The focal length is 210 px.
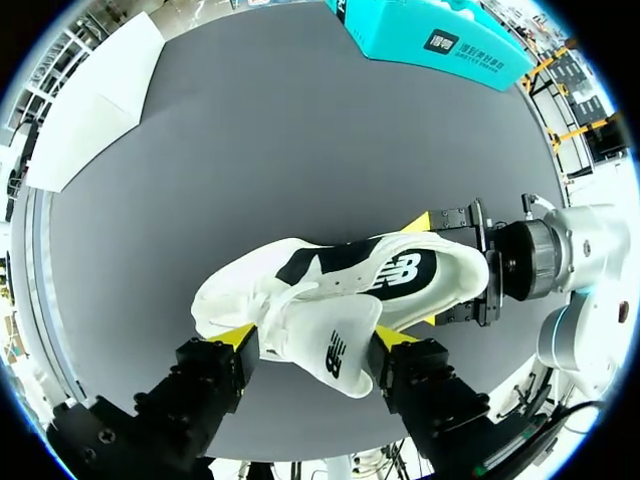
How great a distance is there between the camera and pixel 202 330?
18.7 centimetres

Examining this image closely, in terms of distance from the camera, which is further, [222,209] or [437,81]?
[437,81]

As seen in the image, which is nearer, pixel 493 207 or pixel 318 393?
pixel 318 393

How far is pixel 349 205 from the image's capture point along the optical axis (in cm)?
24.7

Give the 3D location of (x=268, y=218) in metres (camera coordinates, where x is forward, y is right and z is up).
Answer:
(0.241, -0.059, 0.025)

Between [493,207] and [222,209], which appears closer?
[222,209]

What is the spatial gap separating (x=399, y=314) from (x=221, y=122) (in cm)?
32.7

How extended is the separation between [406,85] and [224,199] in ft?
1.080

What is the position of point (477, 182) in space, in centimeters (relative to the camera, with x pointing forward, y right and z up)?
(26.1, 25.2, 9.4)

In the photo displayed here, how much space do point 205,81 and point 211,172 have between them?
0.182 meters

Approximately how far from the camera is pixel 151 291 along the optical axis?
22.8cm

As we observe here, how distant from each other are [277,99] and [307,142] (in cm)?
8.5

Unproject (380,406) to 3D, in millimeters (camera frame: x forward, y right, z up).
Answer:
(244, 95, -255)

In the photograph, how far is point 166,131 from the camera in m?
0.233

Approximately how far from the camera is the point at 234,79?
9.52 inches

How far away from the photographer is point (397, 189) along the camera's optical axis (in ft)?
0.824

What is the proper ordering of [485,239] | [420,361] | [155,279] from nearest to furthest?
[420,361] → [485,239] → [155,279]

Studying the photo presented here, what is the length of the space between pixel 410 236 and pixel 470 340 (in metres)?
0.254

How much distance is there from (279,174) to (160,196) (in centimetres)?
17.7

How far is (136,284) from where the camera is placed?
0.742 ft

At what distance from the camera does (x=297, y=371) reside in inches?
9.39

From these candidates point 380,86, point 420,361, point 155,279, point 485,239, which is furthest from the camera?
point 380,86

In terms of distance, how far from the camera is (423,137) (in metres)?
0.256
